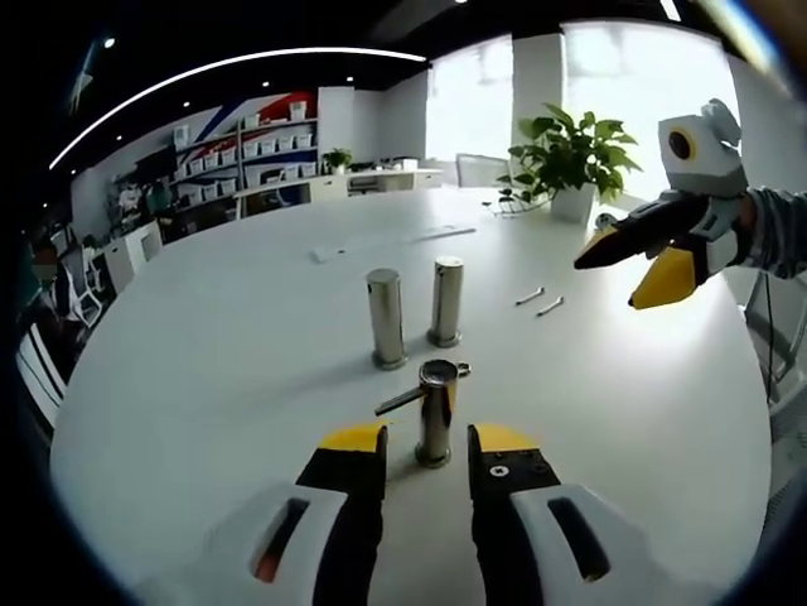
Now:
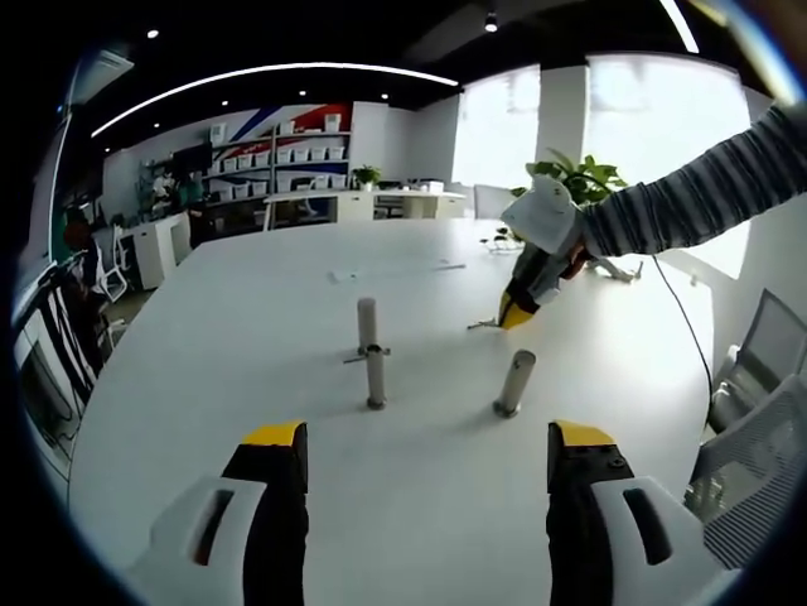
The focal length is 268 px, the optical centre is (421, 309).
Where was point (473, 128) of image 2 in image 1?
[444, 102]
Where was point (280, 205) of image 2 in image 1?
[251, 199]
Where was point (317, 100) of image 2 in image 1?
[280, 90]
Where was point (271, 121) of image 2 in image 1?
[235, 117]
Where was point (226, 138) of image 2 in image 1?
[190, 140]
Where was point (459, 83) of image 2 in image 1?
[427, 59]
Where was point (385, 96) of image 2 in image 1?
[350, 79]
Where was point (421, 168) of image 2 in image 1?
[393, 147]
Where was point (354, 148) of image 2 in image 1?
[322, 134]
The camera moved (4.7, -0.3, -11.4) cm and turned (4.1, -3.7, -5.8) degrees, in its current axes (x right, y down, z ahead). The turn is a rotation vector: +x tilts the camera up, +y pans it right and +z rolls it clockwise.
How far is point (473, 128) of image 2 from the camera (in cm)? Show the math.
Same point in image 1: (444, 102)
Lens distortion: too large to triangulate
Estimated depth ≈ 340.1 cm
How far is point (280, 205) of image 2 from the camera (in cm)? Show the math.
Same point in image 1: (251, 199)
Lens distortion: too large to triangulate
Estimated depth ≈ 385.5 cm
